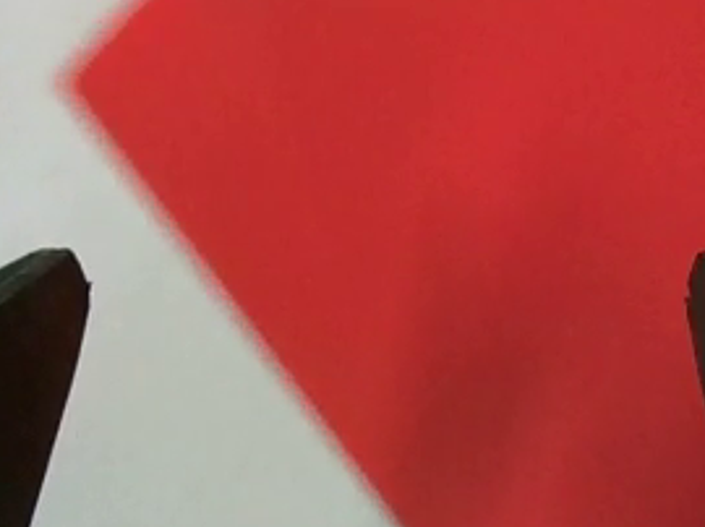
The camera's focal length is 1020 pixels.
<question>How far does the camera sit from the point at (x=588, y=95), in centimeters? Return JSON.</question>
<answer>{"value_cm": 24.1}</answer>
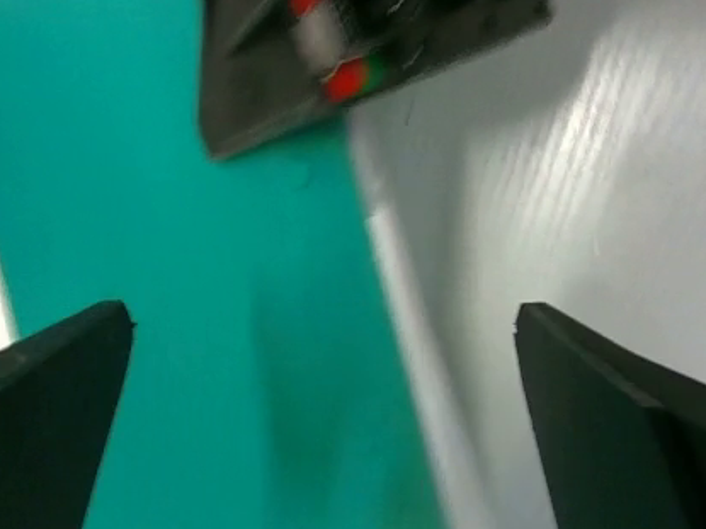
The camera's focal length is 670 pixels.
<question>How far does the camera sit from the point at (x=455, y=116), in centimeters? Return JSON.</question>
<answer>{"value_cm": 22.6}</answer>
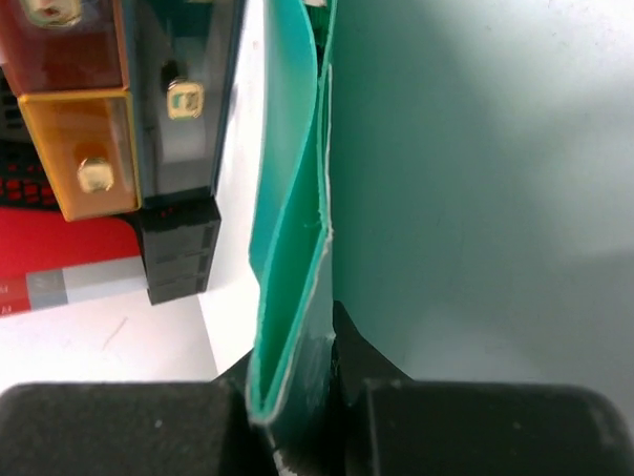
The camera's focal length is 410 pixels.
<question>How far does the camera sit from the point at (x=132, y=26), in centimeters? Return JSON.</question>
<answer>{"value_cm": 27.1}</answer>
